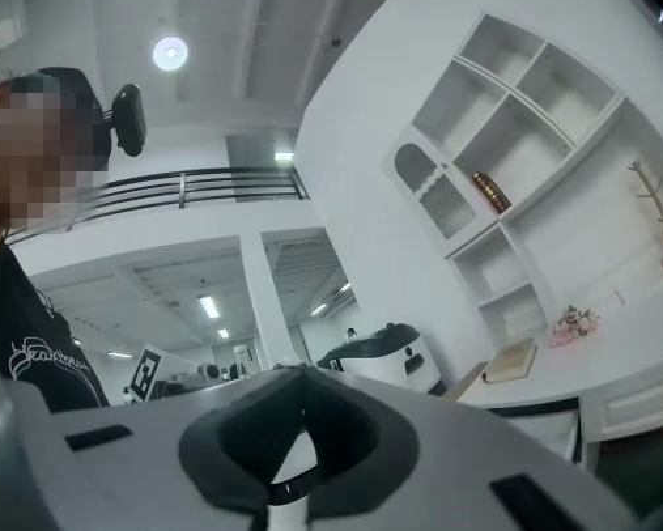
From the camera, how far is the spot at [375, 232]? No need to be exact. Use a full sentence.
The distance between the lens and the spot at [375, 232] is 1.6 metres.

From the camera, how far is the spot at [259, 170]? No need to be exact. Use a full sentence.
The distance between the lens and the spot at [259, 170] is 2.7 metres.

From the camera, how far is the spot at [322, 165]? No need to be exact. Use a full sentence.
The distance between the lens and the spot at [322, 165] is 2.1 metres.

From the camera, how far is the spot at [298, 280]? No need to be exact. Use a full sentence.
The distance between the lens and the spot at [298, 280] is 3.9 metres.

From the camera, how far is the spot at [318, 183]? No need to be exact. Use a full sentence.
The distance between the lens and the spot at [318, 183] is 2.3 metres.

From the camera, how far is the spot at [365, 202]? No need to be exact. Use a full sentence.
The distance between the lens and the spot at [365, 202] is 1.7 metres.

